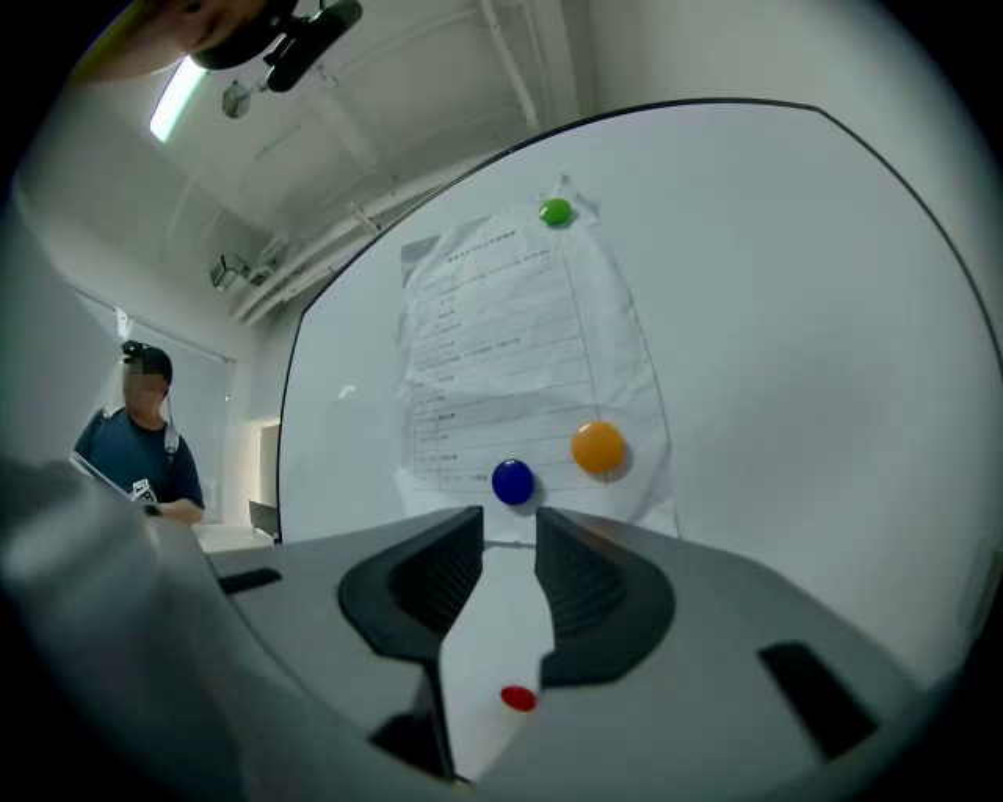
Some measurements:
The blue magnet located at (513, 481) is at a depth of 144 millimeters.
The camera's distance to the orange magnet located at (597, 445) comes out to 127 millimeters.
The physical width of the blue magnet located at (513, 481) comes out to 27 millimeters.
